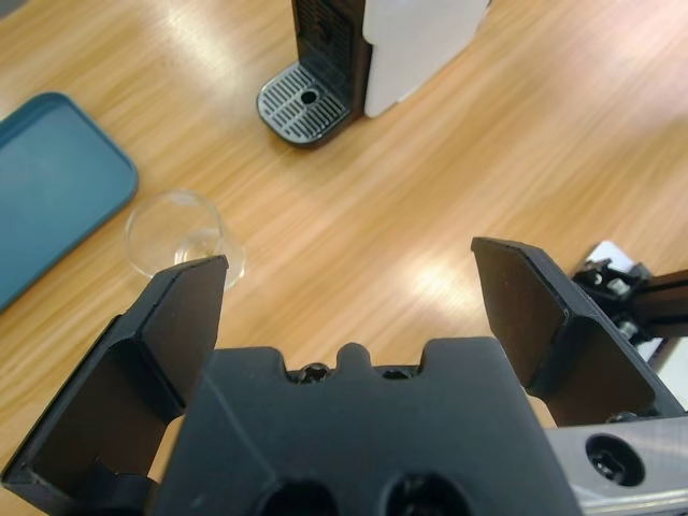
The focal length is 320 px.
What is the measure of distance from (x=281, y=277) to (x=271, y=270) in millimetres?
12

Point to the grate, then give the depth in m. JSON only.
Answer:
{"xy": [306, 102], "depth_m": 0.327}

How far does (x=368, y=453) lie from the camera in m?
0.04

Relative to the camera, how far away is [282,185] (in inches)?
13.20

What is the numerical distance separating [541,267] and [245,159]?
323 millimetres

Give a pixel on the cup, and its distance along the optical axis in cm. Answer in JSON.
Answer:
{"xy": [177, 231], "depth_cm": 31.8}

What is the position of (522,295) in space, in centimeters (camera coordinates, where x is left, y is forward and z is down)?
(-5.0, 9.2, 0.5)

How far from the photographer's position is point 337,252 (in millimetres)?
325

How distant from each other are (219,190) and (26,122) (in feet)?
0.73

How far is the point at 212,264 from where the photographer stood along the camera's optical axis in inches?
4.41

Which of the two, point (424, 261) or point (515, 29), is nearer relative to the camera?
point (424, 261)

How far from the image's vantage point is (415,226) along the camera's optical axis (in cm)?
33.6

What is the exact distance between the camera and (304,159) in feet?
1.12

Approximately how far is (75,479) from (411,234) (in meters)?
0.31

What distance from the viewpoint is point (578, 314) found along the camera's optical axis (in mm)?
73

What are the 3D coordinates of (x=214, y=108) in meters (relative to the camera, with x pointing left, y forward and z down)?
(0.149, 0.347, -0.186)

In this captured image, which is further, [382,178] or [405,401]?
[382,178]

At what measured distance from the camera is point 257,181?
33.5 centimetres
